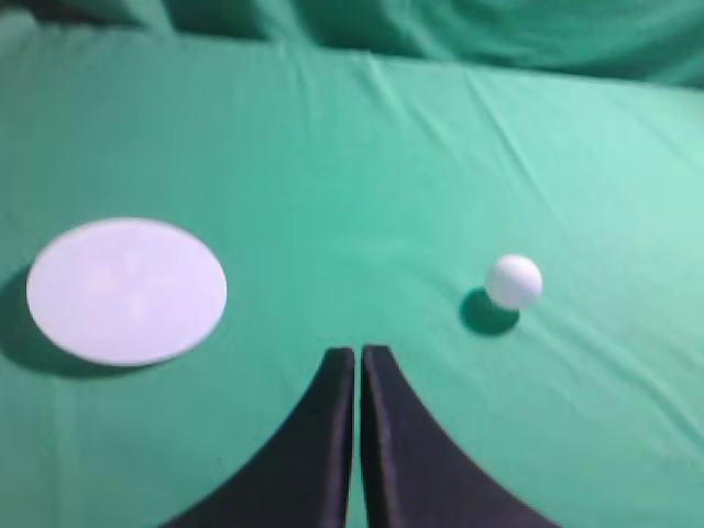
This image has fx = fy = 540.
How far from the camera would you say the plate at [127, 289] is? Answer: Depth: 35.0 centimetres.
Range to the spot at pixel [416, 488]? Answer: 6.8 centimetres, roughly.
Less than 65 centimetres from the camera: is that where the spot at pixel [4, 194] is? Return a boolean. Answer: true
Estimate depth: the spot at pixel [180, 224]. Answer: Maybe 41.4 centimetres.
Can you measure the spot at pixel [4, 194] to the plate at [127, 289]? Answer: They're about 14.0 centimetres apart.
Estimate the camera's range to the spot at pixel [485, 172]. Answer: It's roughly 54.8 centimetres from the lens.
